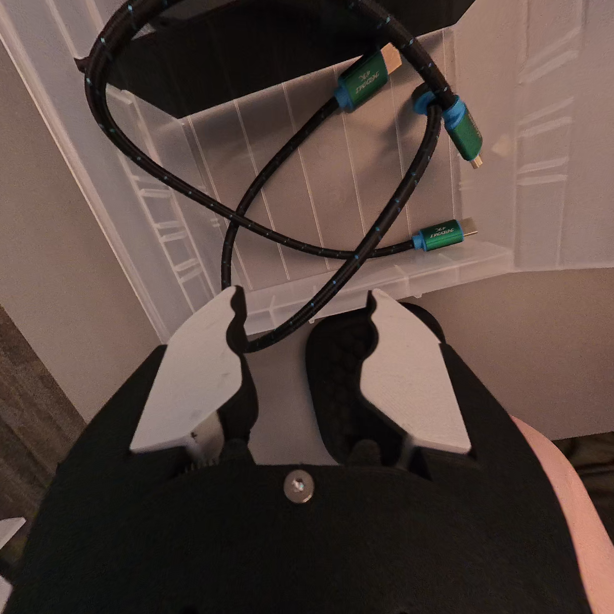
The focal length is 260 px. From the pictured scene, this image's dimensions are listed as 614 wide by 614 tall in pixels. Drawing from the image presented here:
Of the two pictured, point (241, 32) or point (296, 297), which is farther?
point (296, 297)

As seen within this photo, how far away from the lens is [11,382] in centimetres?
115.9

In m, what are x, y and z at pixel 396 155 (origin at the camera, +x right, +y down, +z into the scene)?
(0.064, -0.109, 0.185)

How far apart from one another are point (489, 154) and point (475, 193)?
0.026 metres

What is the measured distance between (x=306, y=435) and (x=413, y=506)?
0.837 ft

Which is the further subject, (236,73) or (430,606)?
(236,73)

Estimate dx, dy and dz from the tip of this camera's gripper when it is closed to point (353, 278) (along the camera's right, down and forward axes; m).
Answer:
(0.034, -0.012, 0.044)

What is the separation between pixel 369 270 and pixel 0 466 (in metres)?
2.201

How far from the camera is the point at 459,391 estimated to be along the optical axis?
0.239 ft

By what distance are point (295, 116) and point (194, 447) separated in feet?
0.663

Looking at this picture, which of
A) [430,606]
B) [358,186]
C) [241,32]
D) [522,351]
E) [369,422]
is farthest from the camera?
[522,351]

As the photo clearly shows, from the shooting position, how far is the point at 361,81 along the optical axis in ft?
0.518

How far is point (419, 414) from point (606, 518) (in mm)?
394

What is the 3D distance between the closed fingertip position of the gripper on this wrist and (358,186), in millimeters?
102

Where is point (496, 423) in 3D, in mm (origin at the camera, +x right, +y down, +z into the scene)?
(48, 29, 65)

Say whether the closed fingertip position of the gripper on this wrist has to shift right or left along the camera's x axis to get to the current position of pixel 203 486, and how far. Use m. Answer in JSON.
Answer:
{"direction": "left", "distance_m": 0.020}

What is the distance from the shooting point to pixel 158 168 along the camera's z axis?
0.408ft

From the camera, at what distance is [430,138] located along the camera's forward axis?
117 millimetres

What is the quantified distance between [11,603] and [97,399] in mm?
292

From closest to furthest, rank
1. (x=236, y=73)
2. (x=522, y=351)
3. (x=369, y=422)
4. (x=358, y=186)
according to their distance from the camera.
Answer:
(x=369, y=422) < (x=236, y=73) < (x=358, y=186) < (x=522, y=351)

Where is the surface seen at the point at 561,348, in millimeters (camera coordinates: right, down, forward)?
(234, 38, 237)

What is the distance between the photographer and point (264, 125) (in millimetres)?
179

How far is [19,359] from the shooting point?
111.5 cm

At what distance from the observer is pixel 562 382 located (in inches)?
9.81

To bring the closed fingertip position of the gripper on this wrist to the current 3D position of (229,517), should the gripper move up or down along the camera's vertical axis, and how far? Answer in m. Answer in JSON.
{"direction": "down", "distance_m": 0.047}

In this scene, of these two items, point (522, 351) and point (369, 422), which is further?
point (522, 351)

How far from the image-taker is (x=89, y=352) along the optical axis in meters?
0.249
